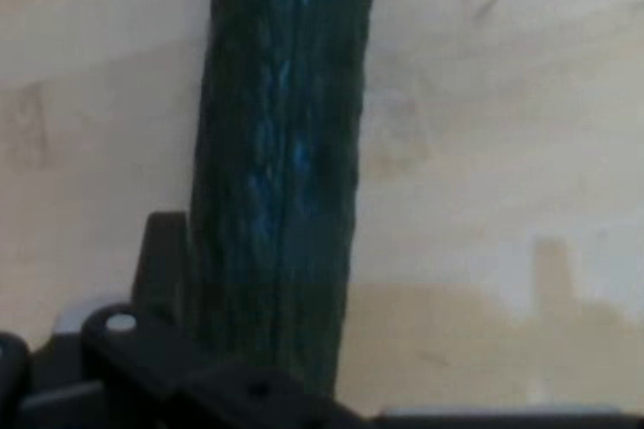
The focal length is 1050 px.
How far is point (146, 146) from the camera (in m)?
0.28
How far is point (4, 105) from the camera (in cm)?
28.9
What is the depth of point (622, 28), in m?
0.27
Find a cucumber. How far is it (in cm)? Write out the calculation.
Pixel: (276, 155)
Edges: (210, 26), (366, 41)
Size in the image = sqrt((366 - 210)^2 + (41 - 26)^2) = 157 px
Physical size: about 3.7 cm
Depth = focal length * physical size / size in the image = 1050 * 3.7 / 157 = 24.7 cm
